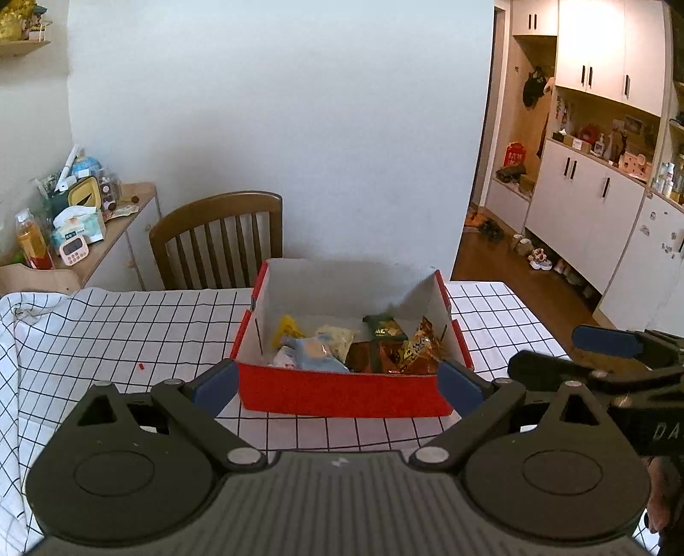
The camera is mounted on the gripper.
The spot at (378, 197) closer than 230 centimeters to the lens? Yes or no?
yes
Find the depth of the spot at (464, 382). Answer in centimeters. No need to be exact.
11 centimeters
Work out how far the spot at (374, 95) is from the camera's viewpoint. Answer in centimeters. No need to be exact.
97 centimeters
Need the closer of the spot at (509, 281) and the spot at (375, 34) to the camera.
the spot at (375, 34)
please estimate depth for the spot at (359, 445)
Answer in centimeters. No need to be exact.
36 centimeters
